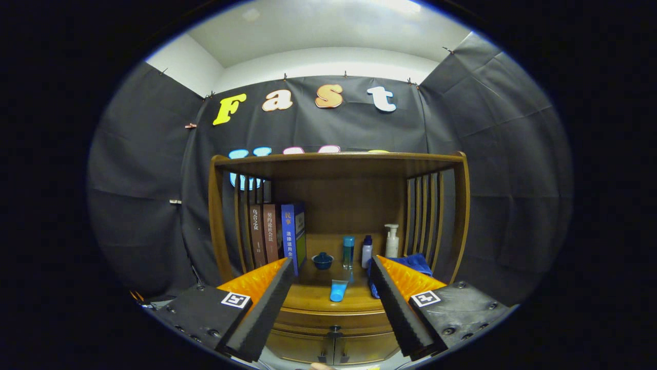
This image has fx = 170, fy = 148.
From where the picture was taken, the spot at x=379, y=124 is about 98.0 cm away.
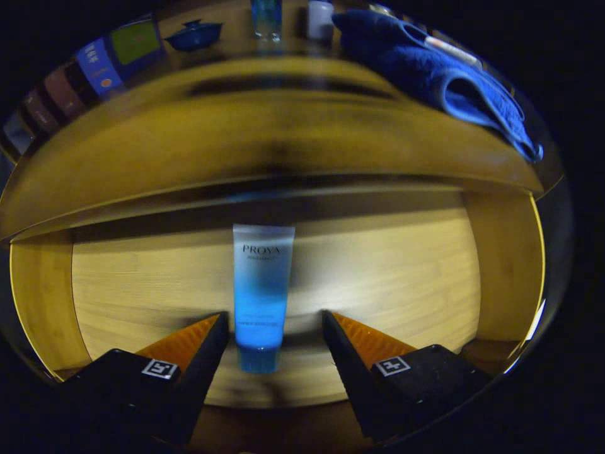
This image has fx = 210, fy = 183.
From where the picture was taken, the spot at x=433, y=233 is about 17.9 cm away.
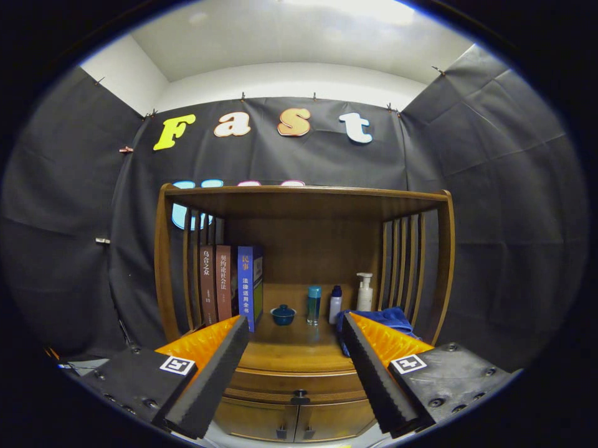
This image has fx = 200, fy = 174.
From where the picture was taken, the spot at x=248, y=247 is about 49.1 cm away.
